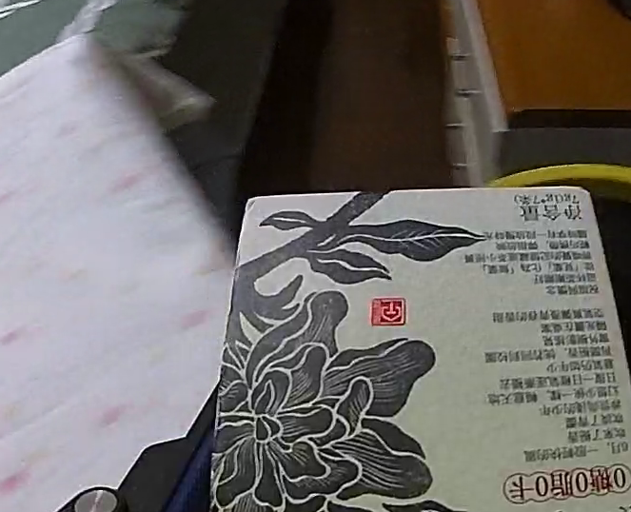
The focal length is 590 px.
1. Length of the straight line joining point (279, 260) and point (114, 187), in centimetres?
19.0 cm
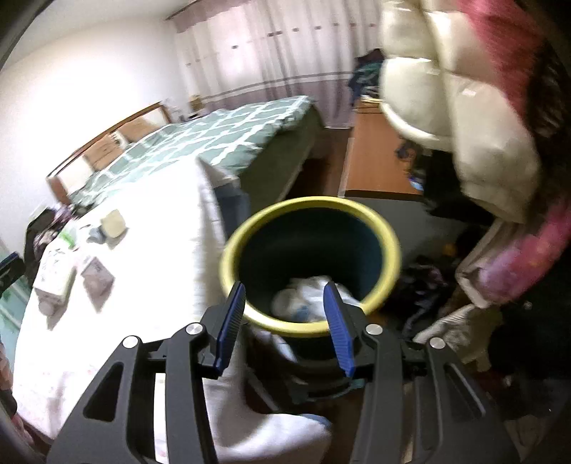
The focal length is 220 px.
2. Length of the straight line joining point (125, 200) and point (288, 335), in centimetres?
48.4 cm
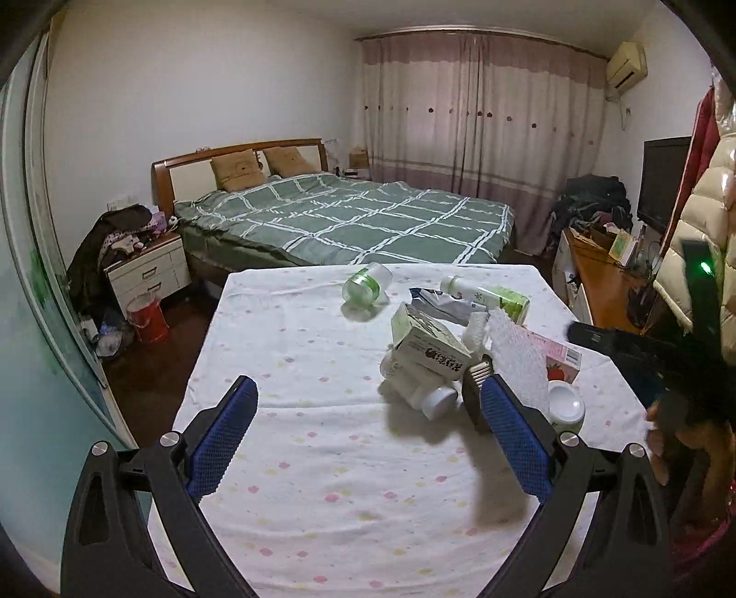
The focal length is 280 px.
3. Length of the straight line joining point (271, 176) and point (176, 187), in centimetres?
88.3 cm
